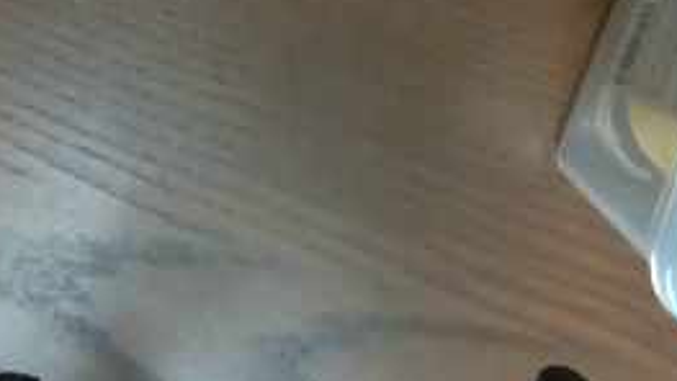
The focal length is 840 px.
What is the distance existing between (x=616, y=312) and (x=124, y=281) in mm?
180

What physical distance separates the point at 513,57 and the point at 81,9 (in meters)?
0.145

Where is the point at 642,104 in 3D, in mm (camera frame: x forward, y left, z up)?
(242, -85, 25)

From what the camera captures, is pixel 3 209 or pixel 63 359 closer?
pixel 3 209

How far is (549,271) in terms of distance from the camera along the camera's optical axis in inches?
12.38

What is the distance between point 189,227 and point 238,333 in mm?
44

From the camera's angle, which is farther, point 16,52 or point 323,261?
point 323,261

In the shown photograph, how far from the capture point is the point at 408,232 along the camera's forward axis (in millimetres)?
302

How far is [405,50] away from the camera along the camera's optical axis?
281mm

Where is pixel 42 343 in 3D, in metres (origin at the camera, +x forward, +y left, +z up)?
(0.296, 0.106, -0.055)

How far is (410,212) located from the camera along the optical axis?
300 mm

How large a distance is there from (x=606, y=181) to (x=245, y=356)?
140mm

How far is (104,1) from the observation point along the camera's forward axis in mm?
262

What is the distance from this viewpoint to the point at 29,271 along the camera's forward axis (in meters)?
0.287

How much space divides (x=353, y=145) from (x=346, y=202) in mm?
21

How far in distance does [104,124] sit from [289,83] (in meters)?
0.064

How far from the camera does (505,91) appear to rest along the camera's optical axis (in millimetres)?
291

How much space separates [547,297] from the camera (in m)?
0.318

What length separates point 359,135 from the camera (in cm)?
28.8

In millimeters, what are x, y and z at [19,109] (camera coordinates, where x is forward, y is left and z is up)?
(269, 106, 27)

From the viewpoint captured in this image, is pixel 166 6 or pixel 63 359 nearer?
pixel 166 6
